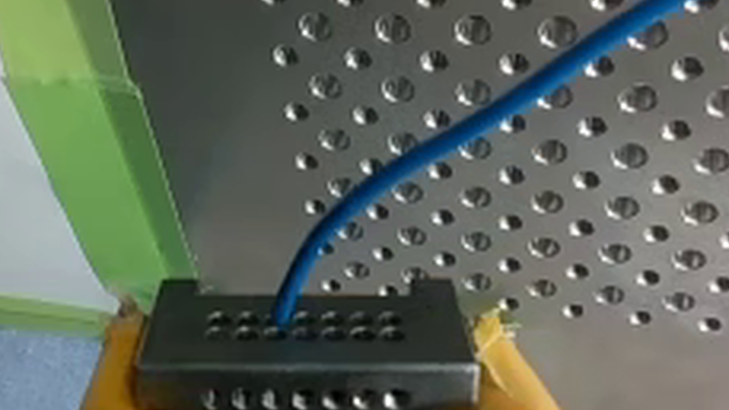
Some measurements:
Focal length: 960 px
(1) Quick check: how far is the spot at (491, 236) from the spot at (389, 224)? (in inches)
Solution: Just about 1.2 in.
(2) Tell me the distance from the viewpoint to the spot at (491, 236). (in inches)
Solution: I'd estimate 11.8 in.
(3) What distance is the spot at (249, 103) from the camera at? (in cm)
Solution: It's roughly 27.7 cm from the lens.
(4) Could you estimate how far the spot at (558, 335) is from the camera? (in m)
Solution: About 0.330 m from the camera.
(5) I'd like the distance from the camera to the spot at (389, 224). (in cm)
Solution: Approximately 30.4 cm.
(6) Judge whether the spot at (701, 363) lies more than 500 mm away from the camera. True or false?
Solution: false
